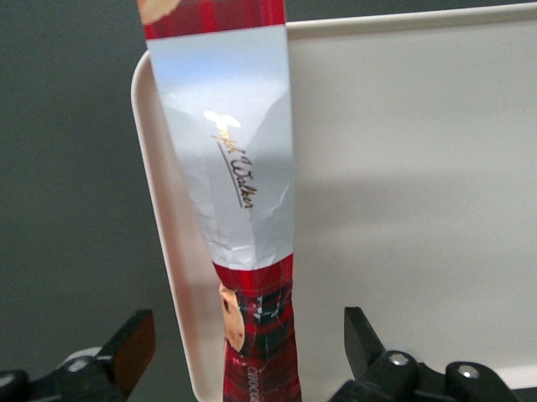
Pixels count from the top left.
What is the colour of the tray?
The tray is white.
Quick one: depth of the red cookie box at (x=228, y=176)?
4.1 in
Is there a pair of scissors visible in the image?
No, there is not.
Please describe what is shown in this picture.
A biscuit packet with a red tartan pattern and a pale central band lies over a white tray on a dark surface, with the black jaws of a gripper visible at the lower edge.
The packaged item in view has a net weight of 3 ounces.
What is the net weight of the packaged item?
The net weight of the packaged item is 3 ounces.
